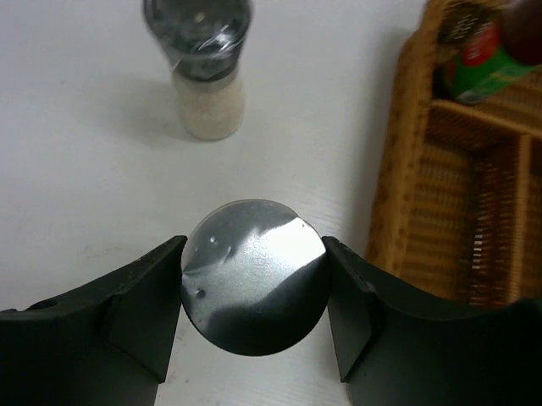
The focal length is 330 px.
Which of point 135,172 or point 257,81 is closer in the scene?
point 135,172

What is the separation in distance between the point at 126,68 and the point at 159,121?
0.206ft

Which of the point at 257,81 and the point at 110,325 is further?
the point at 257,81

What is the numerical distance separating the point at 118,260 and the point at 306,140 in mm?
203

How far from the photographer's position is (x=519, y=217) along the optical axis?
0.26m

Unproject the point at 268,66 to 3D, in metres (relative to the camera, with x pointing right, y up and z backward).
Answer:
(0.004, 0.142, -0.330)

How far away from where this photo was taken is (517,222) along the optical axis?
0.860 feet

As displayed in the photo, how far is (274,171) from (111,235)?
15.7 cm

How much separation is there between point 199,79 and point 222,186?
11.0cm

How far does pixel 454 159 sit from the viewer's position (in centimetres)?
32.4

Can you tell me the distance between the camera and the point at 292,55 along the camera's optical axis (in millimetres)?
335

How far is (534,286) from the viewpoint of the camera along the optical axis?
1.014 feet

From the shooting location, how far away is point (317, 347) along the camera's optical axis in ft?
0.94

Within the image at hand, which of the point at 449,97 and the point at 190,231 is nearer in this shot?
the point at 190,231

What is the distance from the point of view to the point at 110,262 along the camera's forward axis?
0.927ft

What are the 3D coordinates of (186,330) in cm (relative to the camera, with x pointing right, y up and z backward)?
(-6.6, -10.4, -27.9)

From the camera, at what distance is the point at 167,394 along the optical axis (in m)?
0.27

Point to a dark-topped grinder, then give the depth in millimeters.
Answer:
[202, 76], 212 millimeters
